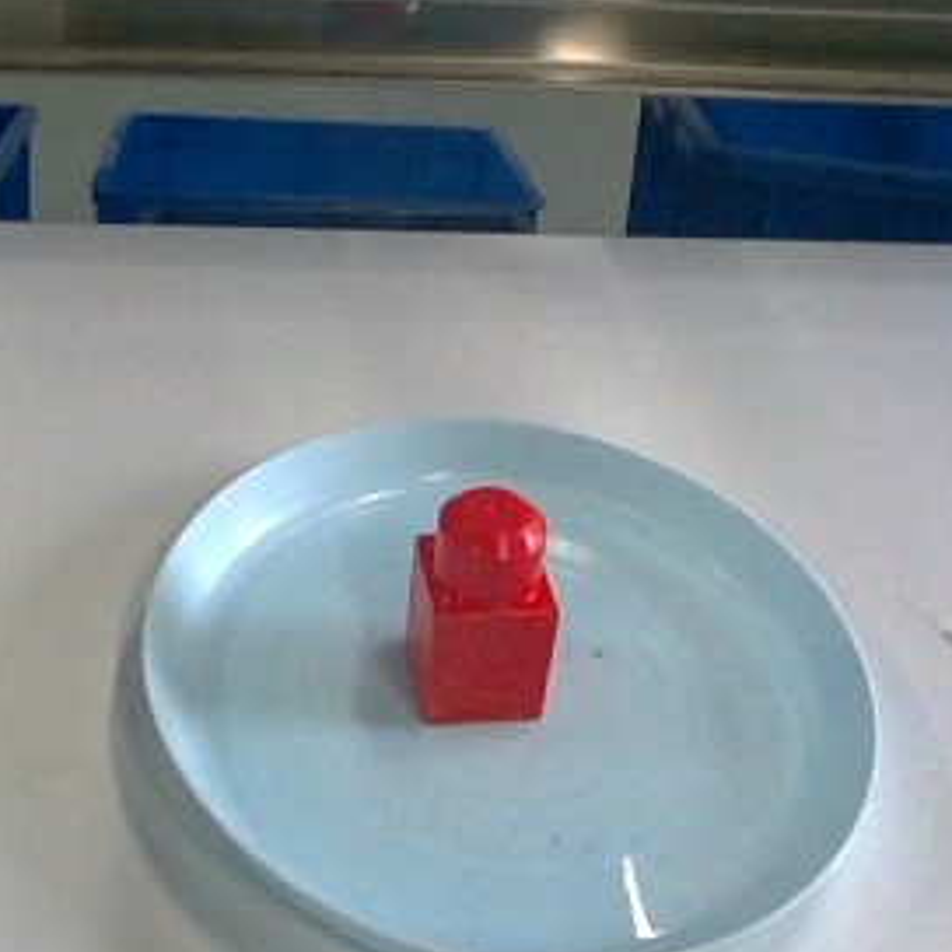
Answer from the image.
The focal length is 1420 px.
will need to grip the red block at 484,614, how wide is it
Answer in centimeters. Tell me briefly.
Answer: roughly 3.5 centimeters
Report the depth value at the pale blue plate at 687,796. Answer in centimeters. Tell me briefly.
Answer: 33.6 centimeters, roughly.
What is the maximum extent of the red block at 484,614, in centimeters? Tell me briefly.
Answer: 5.9 centimeters.
